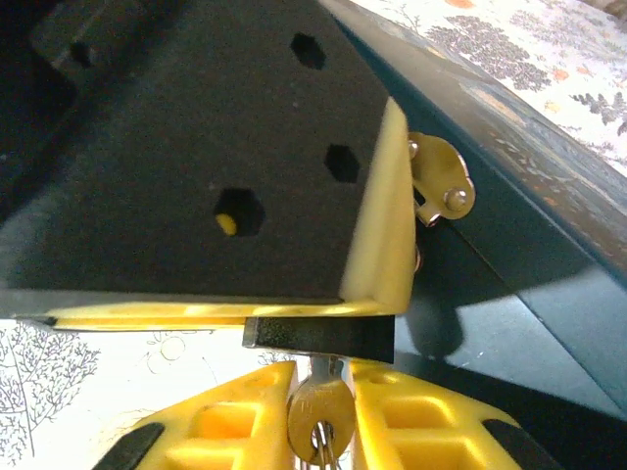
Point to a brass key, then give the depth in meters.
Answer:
(320, 416), 0.070 meters

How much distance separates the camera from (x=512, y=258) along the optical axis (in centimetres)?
7.3

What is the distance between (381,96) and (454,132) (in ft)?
0.09

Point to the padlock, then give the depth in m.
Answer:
(318, 336), 0.071 m

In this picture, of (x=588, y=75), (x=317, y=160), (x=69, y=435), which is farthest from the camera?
(x=588, y=75)

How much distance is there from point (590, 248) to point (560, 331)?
0.02 m

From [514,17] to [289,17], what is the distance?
452 millimetres

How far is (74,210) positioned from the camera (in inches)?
1.28

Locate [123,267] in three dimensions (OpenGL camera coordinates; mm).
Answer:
(-17, -3, -33)

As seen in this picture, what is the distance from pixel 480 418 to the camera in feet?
0.21

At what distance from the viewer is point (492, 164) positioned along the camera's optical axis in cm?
7.4

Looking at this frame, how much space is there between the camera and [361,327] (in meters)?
0.08

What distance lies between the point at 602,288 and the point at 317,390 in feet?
0.17

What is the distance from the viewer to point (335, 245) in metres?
0.05

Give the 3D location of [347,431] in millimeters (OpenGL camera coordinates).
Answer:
(6, -38, -72)

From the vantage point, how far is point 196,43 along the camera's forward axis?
4.3cm

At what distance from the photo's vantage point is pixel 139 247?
0.113 feet

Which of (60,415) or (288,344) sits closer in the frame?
(288,344)

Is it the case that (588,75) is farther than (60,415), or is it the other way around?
(588,75)
